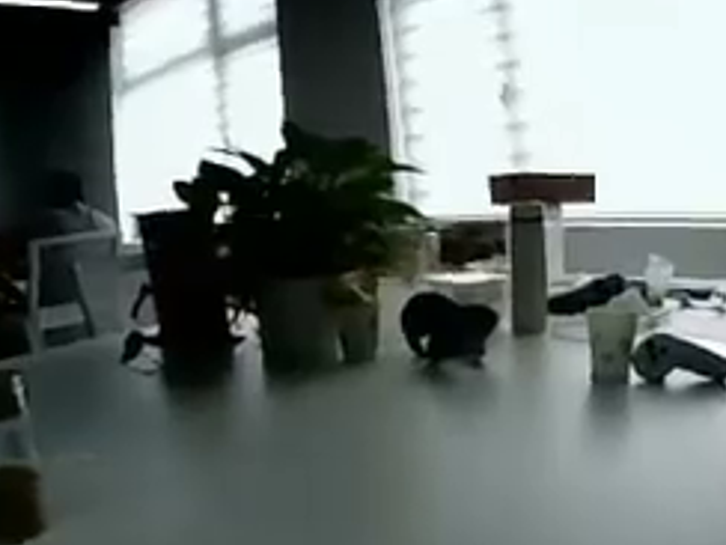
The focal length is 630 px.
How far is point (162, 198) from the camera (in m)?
3.889
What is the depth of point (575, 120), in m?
2.058
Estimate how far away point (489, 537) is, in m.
0.384
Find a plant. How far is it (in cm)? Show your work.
Pixel: (310, 212)
Opposite edges: (225, 247), (401, 165)
Size in the image = √((401 - 225)² + (247 - 165)²) = 194 px
Real size ≈ 29.2 cm
Depth = focal length × real size / size in the image = 630 × 29.2 / 194 = 94.8 cm
